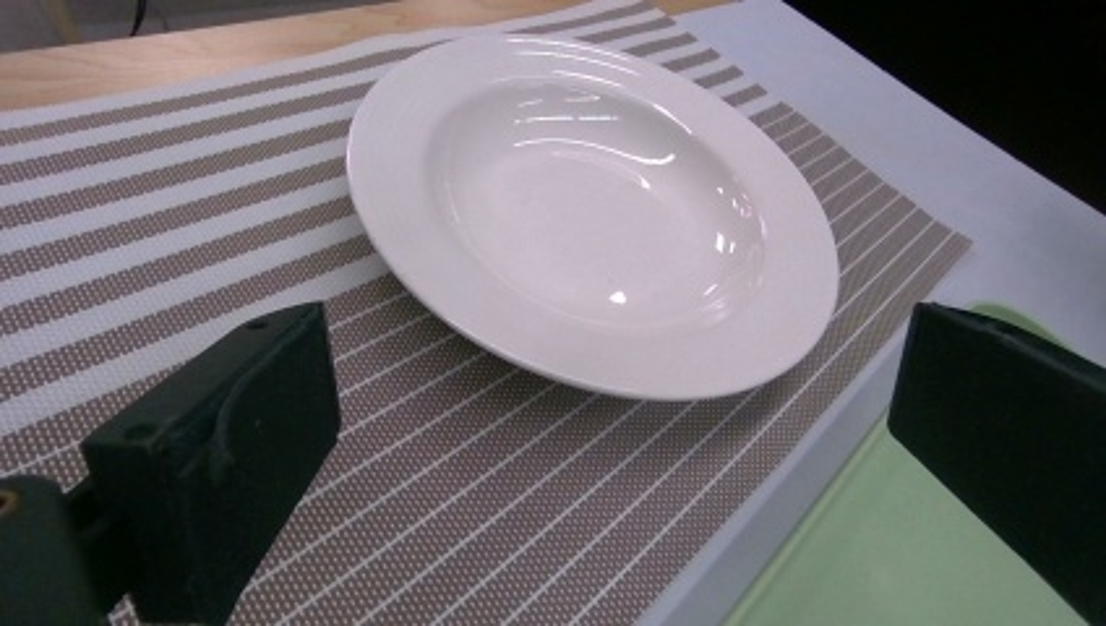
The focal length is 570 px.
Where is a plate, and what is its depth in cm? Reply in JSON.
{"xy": [593, 217], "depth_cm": 26.4}
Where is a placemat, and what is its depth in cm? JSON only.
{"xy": [520, 499], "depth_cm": 18.4}
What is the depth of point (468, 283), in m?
0.191
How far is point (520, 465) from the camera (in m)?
0.190
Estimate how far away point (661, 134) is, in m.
0.293
